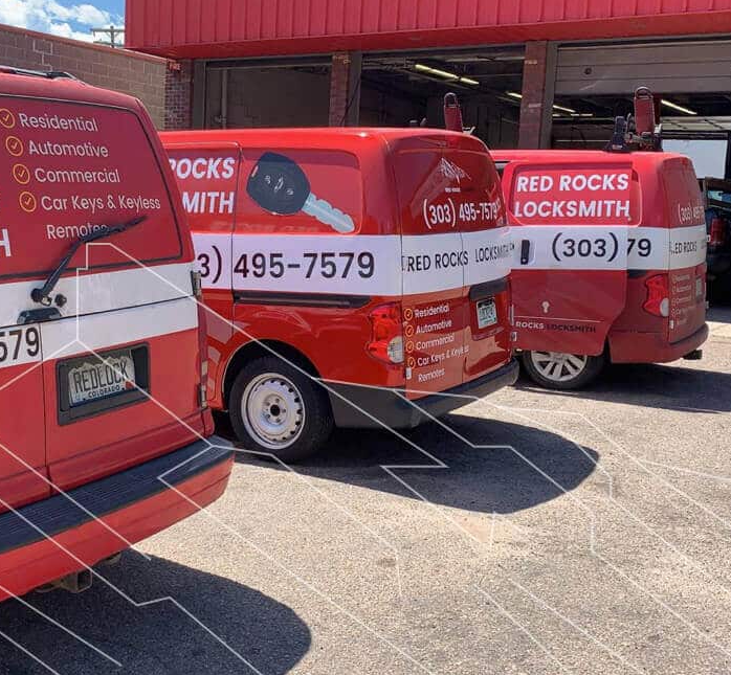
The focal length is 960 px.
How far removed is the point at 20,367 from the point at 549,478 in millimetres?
3594

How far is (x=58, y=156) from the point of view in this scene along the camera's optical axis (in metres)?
3.46

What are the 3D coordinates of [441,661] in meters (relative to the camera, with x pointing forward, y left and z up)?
(3.60, -0.29, -1.22)

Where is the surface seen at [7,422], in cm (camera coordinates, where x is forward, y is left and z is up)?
(322, 120, -29)

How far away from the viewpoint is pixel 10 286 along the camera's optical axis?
10.6 feet

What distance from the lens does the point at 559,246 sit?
26.5ft

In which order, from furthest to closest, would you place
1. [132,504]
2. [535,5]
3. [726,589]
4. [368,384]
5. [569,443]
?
[535,5], [569,443], [368,384], [726,589], [132,504]

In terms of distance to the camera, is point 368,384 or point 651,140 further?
point 651,140

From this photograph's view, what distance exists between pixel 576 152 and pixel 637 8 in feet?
17.9

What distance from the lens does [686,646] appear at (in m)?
3.80

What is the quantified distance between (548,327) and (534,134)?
7.39 meters

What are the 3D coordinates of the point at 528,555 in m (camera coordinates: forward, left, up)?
(4.66, -0.80, -1.06)

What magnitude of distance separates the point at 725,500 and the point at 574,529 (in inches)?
45.7

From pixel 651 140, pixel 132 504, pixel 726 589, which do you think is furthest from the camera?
pixel 651 140

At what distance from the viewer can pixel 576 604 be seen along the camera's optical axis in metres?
4.12

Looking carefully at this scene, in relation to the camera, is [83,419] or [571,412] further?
[571,412]

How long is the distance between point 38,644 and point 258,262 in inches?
113

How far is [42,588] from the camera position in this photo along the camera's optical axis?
351 cm

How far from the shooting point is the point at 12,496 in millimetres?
3236

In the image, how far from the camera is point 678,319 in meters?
8.11

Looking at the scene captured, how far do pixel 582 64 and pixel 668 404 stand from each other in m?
7.90

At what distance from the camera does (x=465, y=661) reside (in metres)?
3.61
